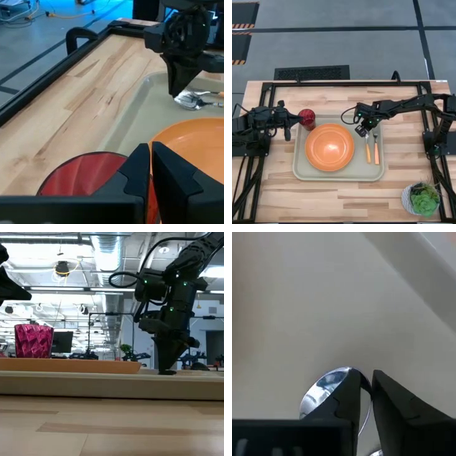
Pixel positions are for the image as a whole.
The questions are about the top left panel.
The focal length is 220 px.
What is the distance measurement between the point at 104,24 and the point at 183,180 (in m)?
3.575

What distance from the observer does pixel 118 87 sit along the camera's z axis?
0.492 meters

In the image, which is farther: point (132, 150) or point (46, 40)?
point (46, 40)

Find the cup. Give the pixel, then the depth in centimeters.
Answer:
[81,179], 17.5 centimeters

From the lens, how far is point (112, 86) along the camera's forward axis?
49.7 cm

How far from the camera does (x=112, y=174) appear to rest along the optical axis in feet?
0.585

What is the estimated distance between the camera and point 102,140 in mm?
367

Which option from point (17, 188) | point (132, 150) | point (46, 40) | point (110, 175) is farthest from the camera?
point (46, 40)

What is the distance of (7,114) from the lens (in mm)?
414

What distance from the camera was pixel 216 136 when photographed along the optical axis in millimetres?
342

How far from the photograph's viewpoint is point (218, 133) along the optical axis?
1.123 feet

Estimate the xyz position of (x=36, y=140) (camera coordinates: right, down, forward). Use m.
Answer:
(-0.122, 0.047, 0.370)

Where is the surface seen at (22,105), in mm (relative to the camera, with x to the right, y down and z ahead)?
(-171, -13, 439)

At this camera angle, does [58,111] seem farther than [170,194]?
Yes

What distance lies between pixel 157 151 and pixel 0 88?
2271 millimetres

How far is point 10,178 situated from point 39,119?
125 mm

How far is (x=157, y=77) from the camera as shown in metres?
0.496

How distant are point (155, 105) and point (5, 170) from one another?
0.919ft
